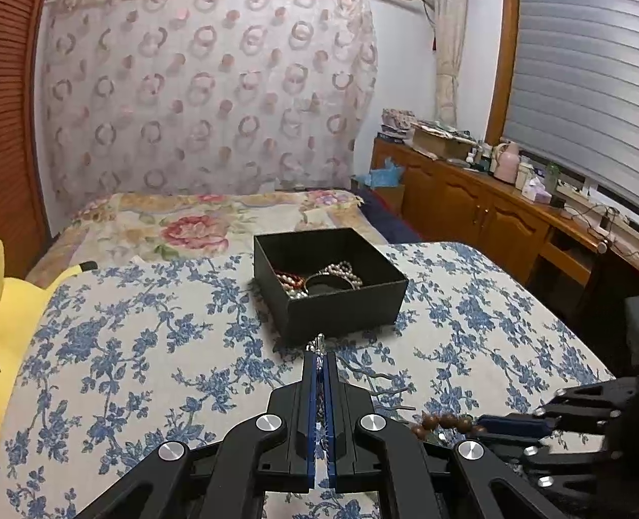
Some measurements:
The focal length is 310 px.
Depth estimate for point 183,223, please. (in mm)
1145 millimetres from the camera.
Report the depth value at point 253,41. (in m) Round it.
Roughly 1.63 metres from the viewpoint.
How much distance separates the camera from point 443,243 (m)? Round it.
That's 0.54 metres.
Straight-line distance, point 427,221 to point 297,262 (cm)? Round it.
The distance is about 164 centimetres.
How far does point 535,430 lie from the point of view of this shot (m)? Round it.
Close to 0.15 metres.
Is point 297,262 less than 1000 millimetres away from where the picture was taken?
yep
